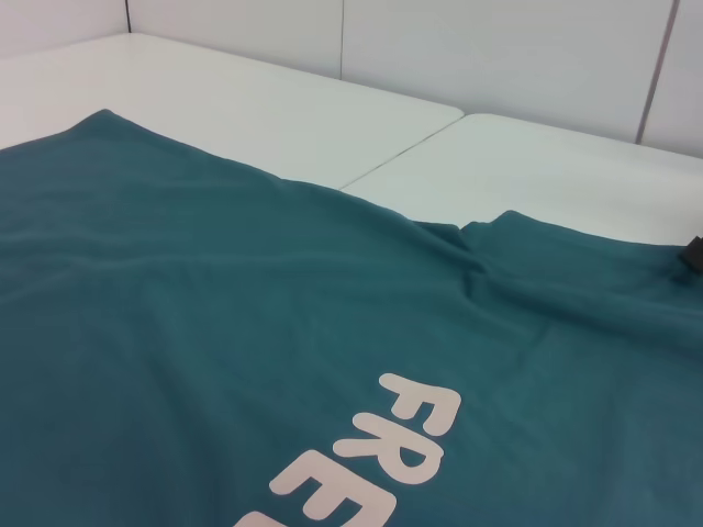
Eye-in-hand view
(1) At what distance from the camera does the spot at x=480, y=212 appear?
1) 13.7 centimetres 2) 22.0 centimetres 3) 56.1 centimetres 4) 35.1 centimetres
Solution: 3)
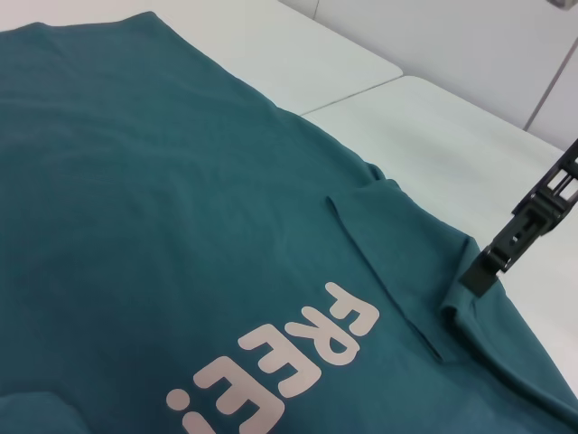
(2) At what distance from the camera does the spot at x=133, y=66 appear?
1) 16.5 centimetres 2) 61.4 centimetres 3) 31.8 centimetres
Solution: 2)
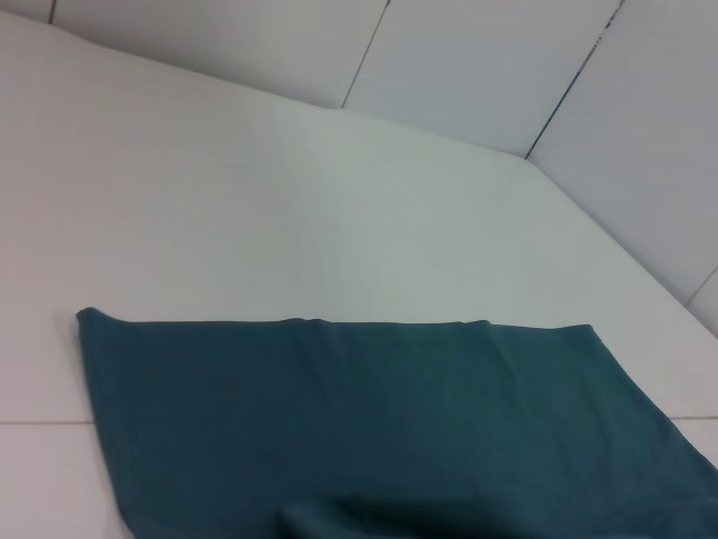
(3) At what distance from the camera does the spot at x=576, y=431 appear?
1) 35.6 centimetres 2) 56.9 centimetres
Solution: 2)
